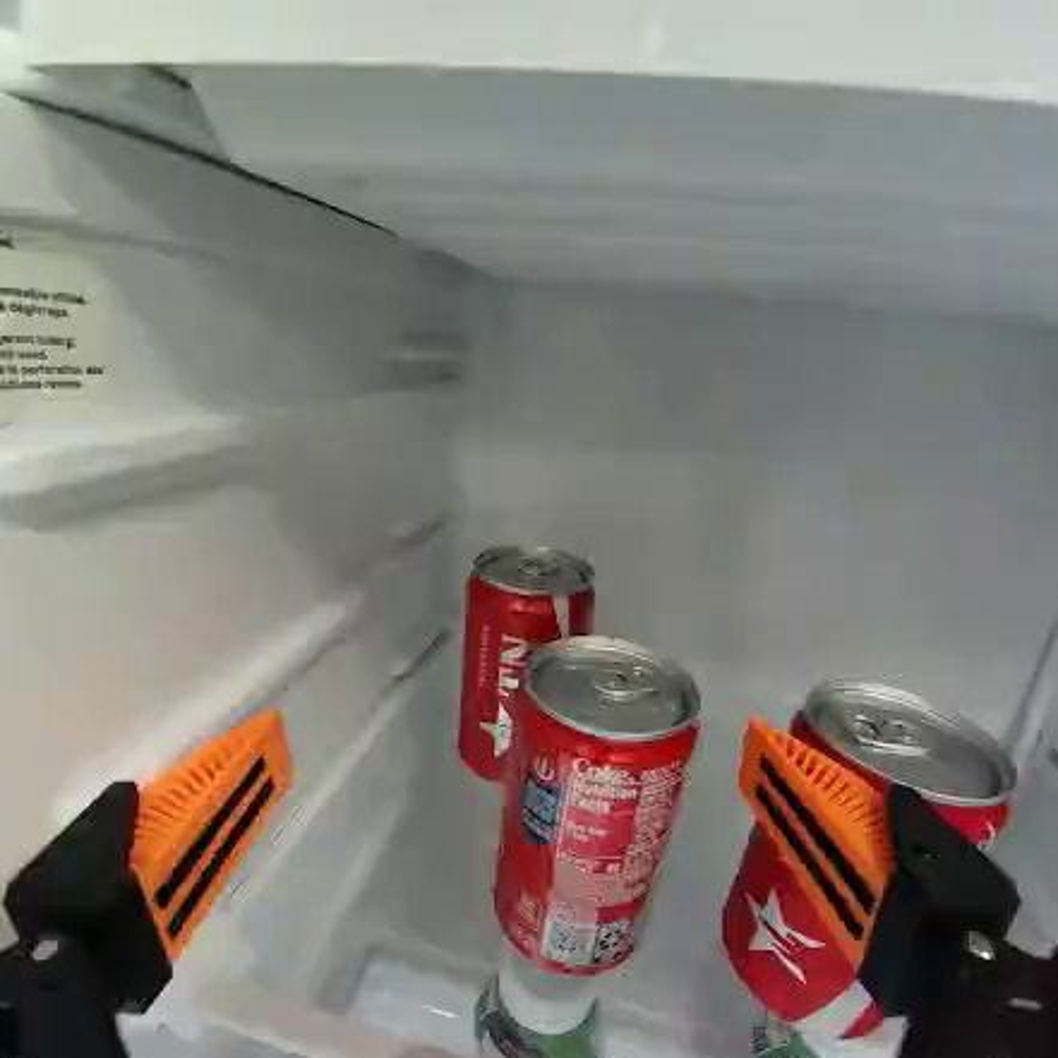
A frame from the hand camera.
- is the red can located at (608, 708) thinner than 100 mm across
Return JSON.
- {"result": true}
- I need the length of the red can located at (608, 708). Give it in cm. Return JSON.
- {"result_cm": 11.1}
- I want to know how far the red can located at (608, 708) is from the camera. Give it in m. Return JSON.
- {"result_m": 0.164}
